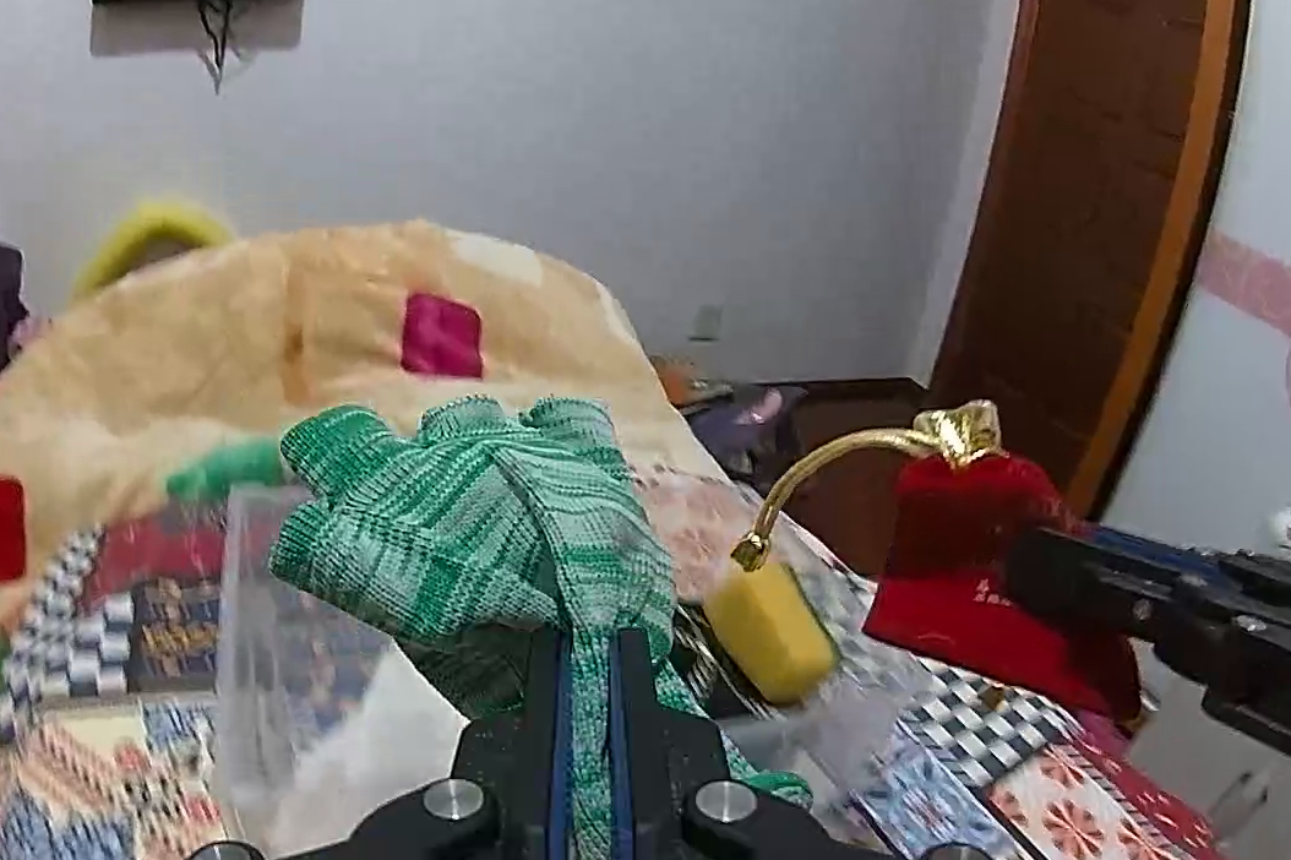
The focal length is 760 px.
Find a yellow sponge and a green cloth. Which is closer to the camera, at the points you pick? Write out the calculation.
Yellow sponge: at (760, 614), depth ≈ 32.0 cm
Green cloth: at (480, 531), depth ≈ 13.6 cm
Comparison: 13.6 < 32.0
Closer: green cloth
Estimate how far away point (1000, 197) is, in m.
1.94
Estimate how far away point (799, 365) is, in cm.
215.2
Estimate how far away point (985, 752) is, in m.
0.34
